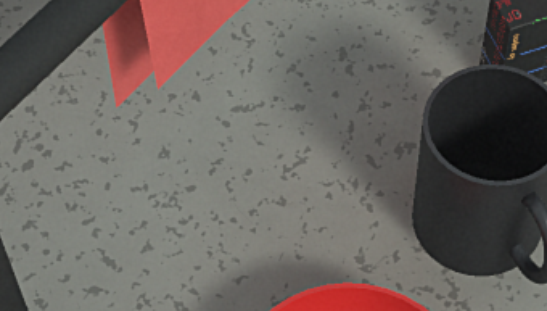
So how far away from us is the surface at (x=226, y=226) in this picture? 92.2 cm
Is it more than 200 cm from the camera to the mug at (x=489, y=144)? Nope
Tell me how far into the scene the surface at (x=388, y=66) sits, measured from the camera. 98.6 cm
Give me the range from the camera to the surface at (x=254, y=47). 99.7 cm
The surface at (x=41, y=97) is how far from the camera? 97.9 cm
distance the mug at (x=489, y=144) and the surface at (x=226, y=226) 17.5 cm
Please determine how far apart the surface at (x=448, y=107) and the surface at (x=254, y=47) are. 17.8 cm
